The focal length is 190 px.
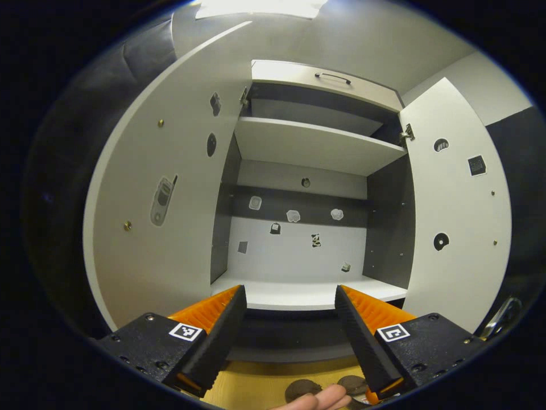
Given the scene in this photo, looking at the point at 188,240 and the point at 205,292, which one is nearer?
the point at 188,240

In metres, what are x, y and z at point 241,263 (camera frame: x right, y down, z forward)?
(-0.109, 0.219, 0.573)

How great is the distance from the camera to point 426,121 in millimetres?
282

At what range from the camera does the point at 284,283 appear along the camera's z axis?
46.8 cm

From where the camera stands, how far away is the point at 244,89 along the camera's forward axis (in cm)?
36.0

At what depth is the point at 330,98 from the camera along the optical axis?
0.44 metres

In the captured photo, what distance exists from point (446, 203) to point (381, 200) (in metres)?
0.28

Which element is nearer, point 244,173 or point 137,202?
point 137,202

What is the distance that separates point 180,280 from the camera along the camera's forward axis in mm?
182

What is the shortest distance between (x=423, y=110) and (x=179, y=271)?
63.0 centimetres

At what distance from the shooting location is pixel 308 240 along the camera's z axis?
0.59 metres

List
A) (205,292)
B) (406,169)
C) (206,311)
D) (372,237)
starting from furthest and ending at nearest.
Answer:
(372,237) → (406,169) → (205,292) → (206,311)

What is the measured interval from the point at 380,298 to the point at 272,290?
0.26m

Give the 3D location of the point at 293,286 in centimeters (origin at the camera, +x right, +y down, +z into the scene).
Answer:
(4.9, 24.6, 43.7)

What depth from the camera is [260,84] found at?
16.79 inches

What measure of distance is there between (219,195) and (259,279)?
0.30 metres

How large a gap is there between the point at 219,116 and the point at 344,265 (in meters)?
0.62

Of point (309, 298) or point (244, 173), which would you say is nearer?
point (309, 298)

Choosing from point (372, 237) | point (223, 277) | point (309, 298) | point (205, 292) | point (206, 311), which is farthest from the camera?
point (372, 237)

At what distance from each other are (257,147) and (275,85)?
0.23m

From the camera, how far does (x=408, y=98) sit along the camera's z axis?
0.40m

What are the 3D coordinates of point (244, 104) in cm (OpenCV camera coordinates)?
(-7.8, -28.5, 39.0)

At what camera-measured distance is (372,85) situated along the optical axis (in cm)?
42.6
